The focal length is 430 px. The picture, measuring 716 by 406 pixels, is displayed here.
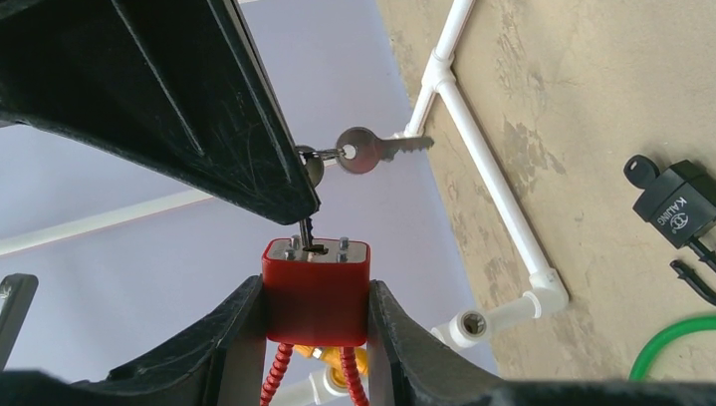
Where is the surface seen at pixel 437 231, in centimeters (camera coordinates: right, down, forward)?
(15.3, 5.7, 83.7)

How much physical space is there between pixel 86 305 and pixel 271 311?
703mm

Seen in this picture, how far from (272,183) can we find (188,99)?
0.106 ft

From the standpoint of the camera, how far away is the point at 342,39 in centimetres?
87.8

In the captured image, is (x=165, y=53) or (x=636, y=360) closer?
(x=165, y=53)

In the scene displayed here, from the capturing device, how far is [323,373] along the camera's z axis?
43.9 cm

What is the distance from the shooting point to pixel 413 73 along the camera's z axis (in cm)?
79.1

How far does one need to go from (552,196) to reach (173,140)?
482 millimetres

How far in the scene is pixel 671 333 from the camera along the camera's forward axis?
0.387 metres

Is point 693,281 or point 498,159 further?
point 498,159

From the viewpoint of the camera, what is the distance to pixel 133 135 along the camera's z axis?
0.383 ft

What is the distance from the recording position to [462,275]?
2.725 feet

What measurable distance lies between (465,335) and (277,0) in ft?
2.431

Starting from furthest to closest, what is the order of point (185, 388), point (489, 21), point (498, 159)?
point (498, 159) > point (489, 21) > point (185, 388)

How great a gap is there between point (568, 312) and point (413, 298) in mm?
312

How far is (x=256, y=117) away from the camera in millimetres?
119

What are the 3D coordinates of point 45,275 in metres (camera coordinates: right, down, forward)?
(-0.512, 0.119, 0.670)

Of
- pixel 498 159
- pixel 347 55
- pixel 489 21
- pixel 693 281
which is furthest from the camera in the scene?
pixel 347 55

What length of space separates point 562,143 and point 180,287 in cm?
61.3

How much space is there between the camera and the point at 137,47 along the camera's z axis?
0.109 m

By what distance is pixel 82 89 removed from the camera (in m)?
0.112

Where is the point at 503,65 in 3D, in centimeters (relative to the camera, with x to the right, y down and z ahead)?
(17.8, -16.9, 53.6)

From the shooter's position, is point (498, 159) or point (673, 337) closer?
point (673, 337)
